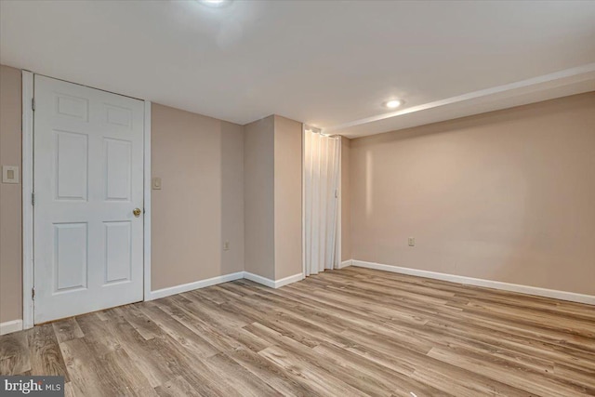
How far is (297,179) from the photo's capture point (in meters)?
3.83

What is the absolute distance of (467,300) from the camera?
9.70 feet

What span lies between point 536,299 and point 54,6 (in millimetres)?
4791

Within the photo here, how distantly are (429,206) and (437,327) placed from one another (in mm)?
1959

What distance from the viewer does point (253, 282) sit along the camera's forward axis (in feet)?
12.1

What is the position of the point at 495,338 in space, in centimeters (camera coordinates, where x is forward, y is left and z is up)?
(213, -156, -111)

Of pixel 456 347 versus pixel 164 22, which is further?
pixel 456 347

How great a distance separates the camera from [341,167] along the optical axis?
15.1 ft

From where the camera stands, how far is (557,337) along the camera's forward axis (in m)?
2.15

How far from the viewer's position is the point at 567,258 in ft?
9.58

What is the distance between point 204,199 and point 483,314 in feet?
10.9

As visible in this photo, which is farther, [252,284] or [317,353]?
[252,284]

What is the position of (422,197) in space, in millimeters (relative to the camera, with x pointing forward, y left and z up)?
(3932, -1819, 14)

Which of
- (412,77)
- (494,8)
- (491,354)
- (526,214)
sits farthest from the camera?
(526,214)

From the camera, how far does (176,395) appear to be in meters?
1.52

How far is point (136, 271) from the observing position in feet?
9.55

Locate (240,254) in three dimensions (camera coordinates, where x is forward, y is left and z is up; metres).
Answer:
(3.88, 0.82, -0.80)

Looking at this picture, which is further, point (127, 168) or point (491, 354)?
point (127, 168)

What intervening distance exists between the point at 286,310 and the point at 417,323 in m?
1.23

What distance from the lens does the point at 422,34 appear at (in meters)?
1.84

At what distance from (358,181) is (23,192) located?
13.5ft

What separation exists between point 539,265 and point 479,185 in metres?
1.09

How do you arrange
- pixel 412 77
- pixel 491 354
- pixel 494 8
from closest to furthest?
1. pixel 494 8
2. pixel 491 354
3. pixel 412 77
